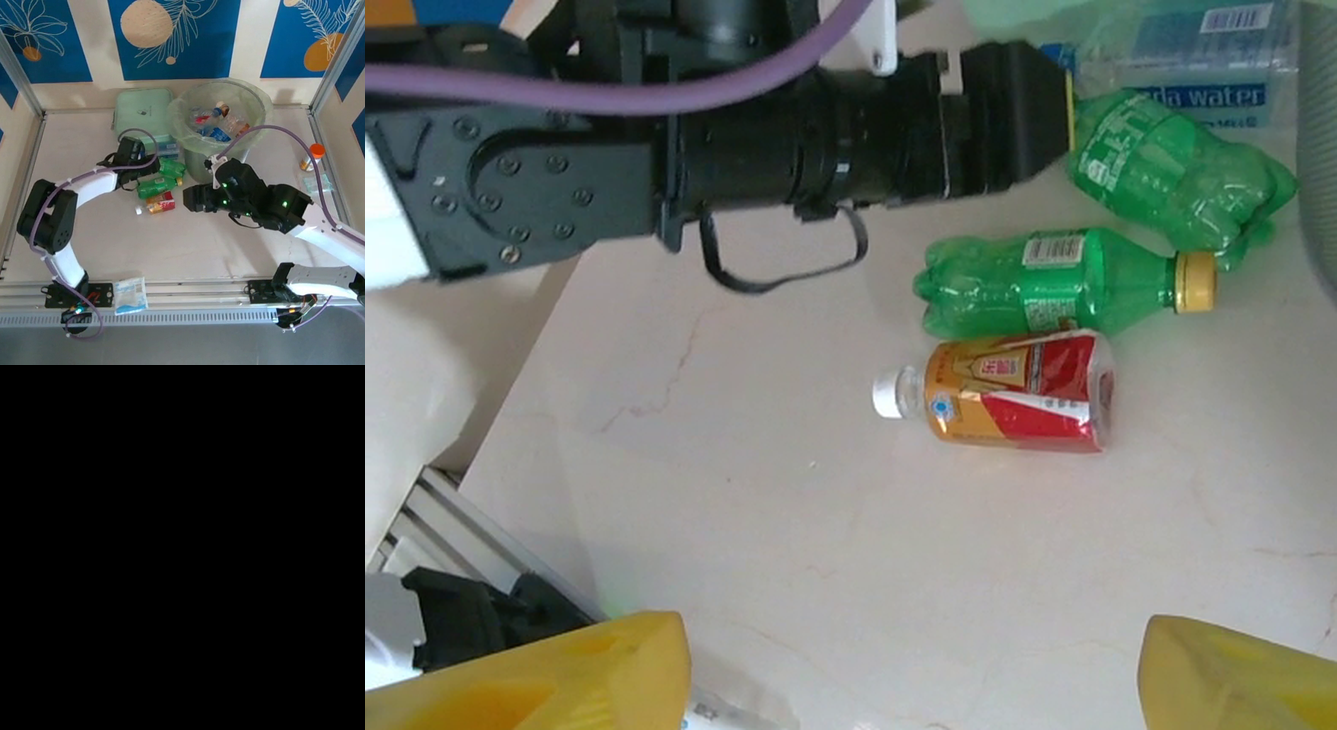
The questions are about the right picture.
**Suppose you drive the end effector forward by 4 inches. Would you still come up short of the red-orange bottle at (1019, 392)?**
yep

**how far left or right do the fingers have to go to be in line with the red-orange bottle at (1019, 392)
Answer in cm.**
5.3 centimeters right

